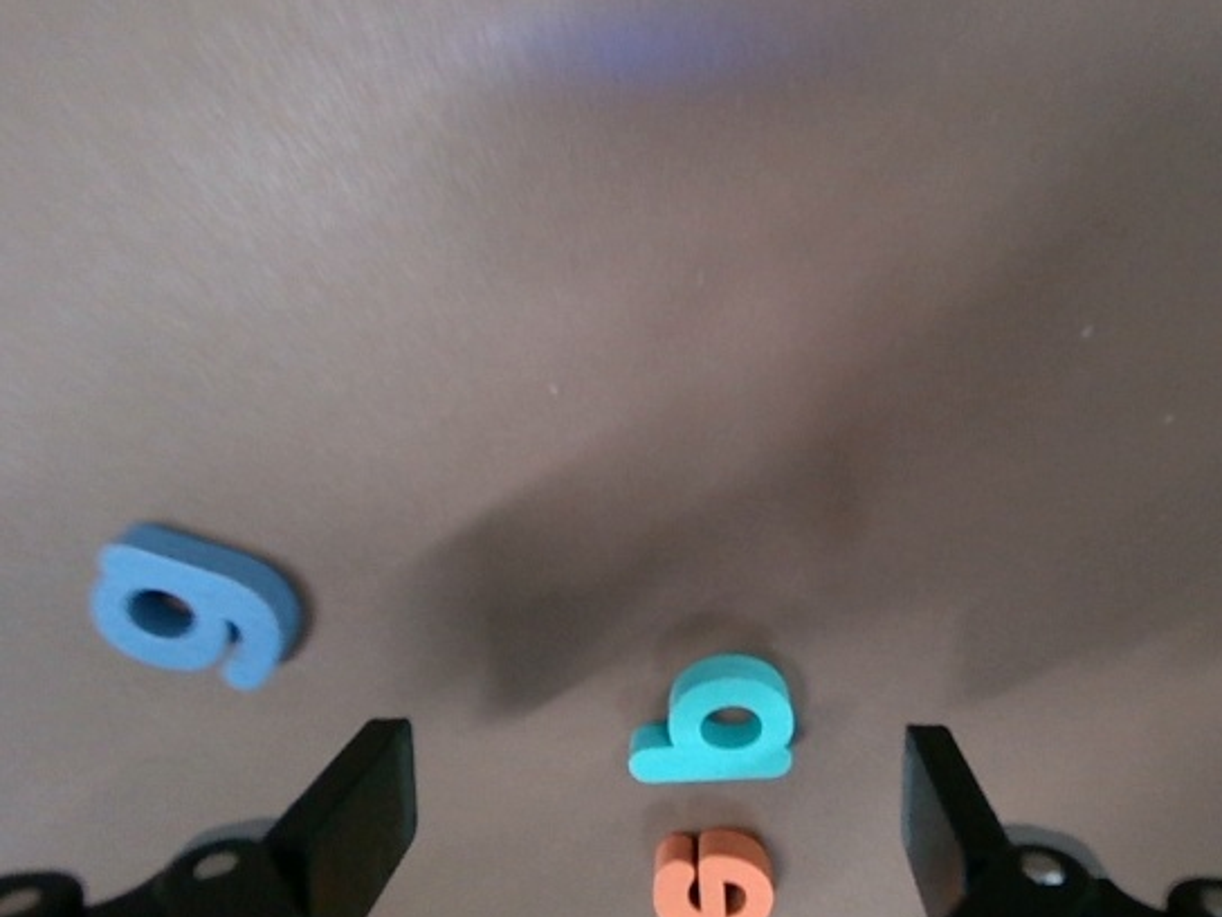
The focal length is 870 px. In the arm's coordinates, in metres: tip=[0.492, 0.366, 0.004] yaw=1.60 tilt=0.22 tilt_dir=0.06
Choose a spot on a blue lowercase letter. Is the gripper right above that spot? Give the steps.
Blue lowercase letter: pixel (196, 610)
Spot straight below the gripper: (667, 738)
Gap right in the picture ≈ -0.083 m
Gap up in the picture ≈ 0.030 m
Picture right, in the arm's axes = (cos(yaw), sin(yaw)) = (cos(1.60), sin(1.60)) = (-0.029, 1.000)
Picture up, in the arm's axes = (-sin(yaw), cos(yaw)) = (-1.000, -0.029)
Move = gap right · picture right + gap up · picture up = -0.083 · (-0.029, 1.000) + 0.030 · (-1.000, -0.029) = (-0.028, -0.084) m
Target = tip + move = (0.492, 0.366) + (-0.028, -0.084) = (0.464, 0.282) m
Distance to move = √((-0.028)² + (-0.084)²) = 0.089 m
Lined up (within 0.02 m)? 0.089 ≥ 0.02, so no
